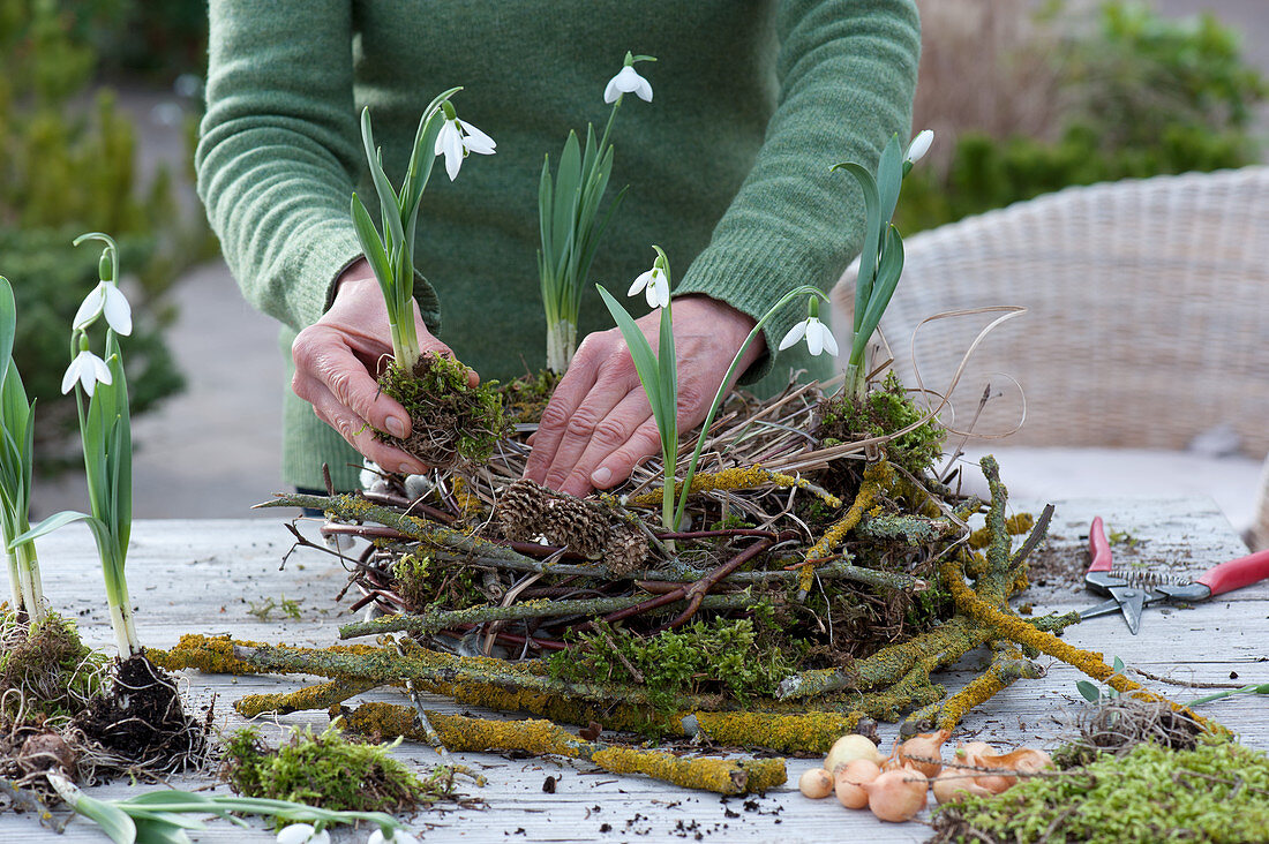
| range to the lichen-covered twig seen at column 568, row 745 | 89.1 cm |
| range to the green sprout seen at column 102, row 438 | 86.8 cm |
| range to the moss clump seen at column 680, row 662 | 89.9 cm |
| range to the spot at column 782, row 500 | 95.9 cm |
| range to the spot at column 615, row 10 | 123.1 cm |
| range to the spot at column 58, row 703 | 89.5 cm |
